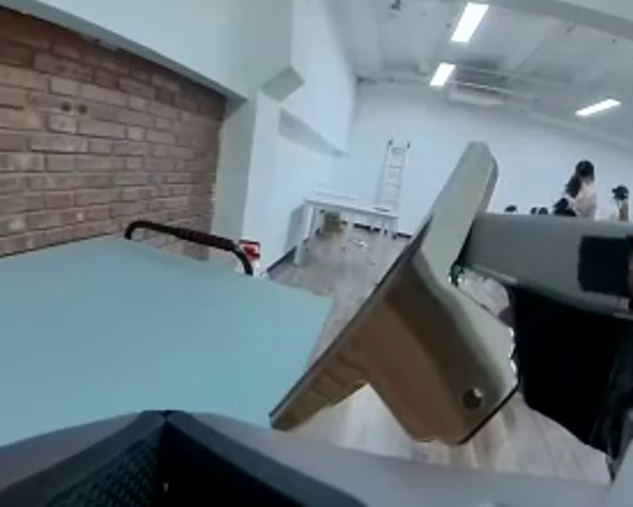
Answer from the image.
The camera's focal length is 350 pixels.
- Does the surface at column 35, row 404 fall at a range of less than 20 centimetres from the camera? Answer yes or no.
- No.
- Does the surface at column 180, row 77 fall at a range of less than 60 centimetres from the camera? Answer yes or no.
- No.
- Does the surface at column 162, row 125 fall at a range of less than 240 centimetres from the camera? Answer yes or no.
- Yes.
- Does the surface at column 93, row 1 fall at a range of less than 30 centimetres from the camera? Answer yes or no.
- No.
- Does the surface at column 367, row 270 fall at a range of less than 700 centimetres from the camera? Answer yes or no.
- Yes.
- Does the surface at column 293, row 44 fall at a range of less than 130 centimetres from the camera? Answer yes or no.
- No.
